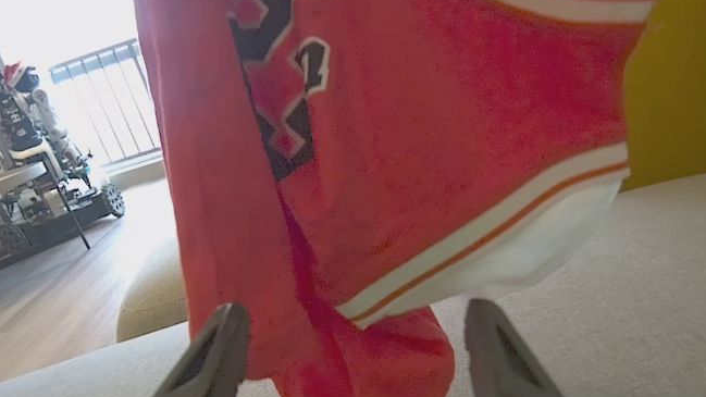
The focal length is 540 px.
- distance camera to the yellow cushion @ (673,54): 65.9 centimeters
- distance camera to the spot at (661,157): 69.3 centimeters
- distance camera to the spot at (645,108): 67.9 centimeters
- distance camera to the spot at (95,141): 410.5 centimeters
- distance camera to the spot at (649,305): 35.7 centimeters
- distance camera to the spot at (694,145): 68.9 centimeters
